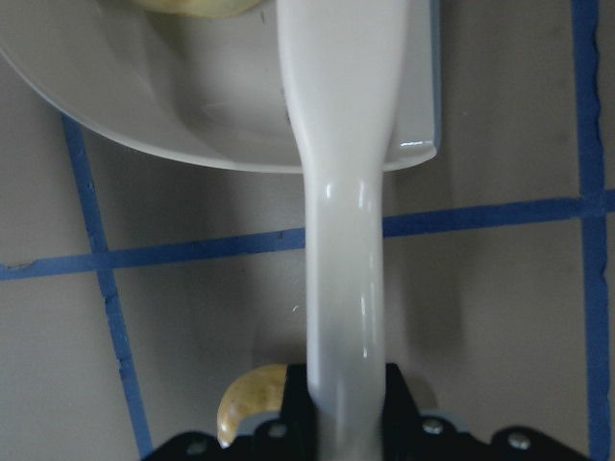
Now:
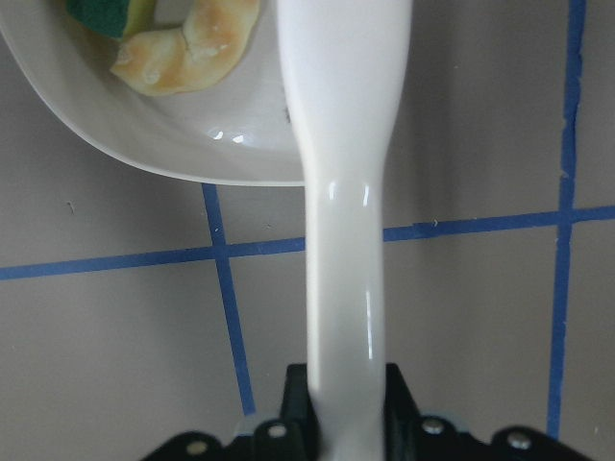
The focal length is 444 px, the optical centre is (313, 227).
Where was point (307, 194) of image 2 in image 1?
moved
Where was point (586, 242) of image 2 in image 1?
out of view
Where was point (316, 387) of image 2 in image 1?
moved
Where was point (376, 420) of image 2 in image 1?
moved
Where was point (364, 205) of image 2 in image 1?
moved
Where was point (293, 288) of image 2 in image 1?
out of view
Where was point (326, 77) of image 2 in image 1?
moved
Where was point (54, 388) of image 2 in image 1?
out of view
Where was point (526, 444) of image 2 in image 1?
on the gripper
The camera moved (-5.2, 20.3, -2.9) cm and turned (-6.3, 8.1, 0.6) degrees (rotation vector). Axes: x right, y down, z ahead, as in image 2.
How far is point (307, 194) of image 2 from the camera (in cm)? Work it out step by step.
Match in image 1: it moved, so can't triangulate
Depth ~ 12.6 cm
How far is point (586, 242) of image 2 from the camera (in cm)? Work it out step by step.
Match in image 1: out of view, so can't triangulate
Depth ~ 30.7 cm
